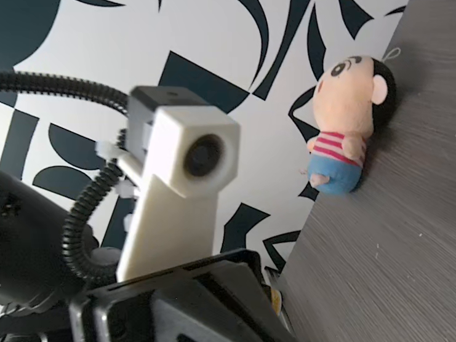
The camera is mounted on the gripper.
Q: Would turning the camera left reduce the error in centring the plush doll?
A: no
Q: With x increasing rightward, is the step dx from the image centre to the plush doll positive?
A: yes
